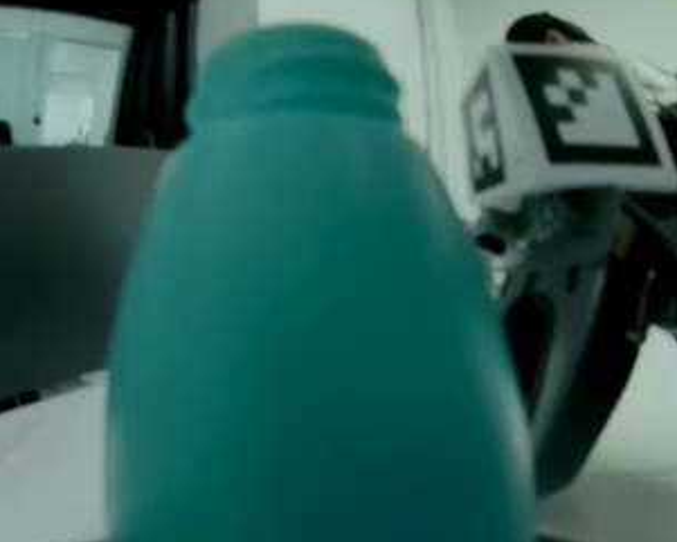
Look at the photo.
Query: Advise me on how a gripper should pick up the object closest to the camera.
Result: Grasp it around the sides with even, gentle pressure and keep it upright while lifting.
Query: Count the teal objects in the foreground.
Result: Just one
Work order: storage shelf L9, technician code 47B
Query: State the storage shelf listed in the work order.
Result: The storage shelf listed is L9.
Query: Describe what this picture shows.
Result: A teal bottle-shaped object stands close to the camera on a white surface, with a gripper-like device carrying a white cube with black-and-white square markers behind it to the right.
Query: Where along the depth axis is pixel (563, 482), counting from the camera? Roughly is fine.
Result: About 4 inches.
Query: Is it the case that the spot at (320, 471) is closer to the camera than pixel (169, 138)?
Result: Yes.
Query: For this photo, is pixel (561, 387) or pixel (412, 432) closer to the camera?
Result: Pixel (412, 432).
